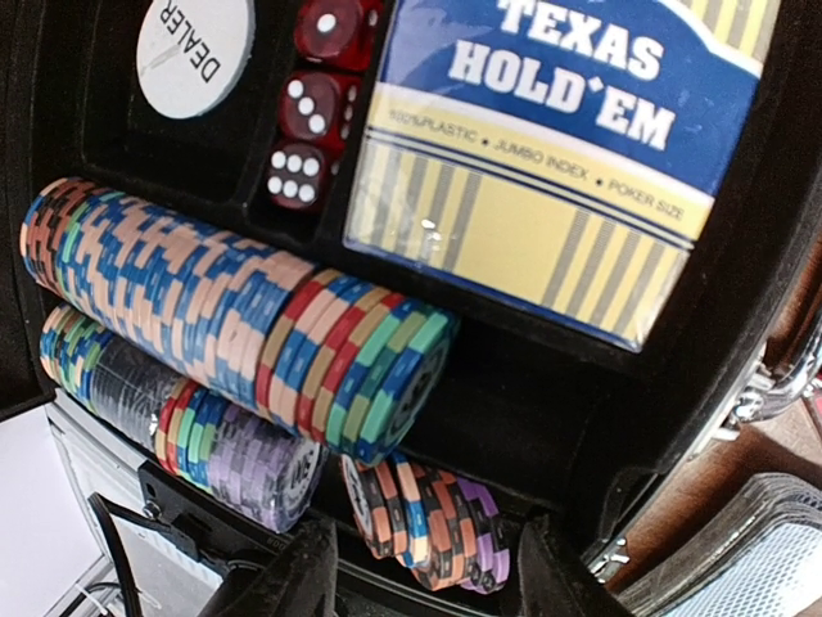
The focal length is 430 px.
Query: Suppose a toy car drives from the white dealer disc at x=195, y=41 straight to the photo's right side. Does it have to cross the middle of the photo?
Result: Yes.
Query: Would you agree or disagree with calling it a mistake to say the white dealer disc is right of the gripper from the camera's view?
Result: Agree.
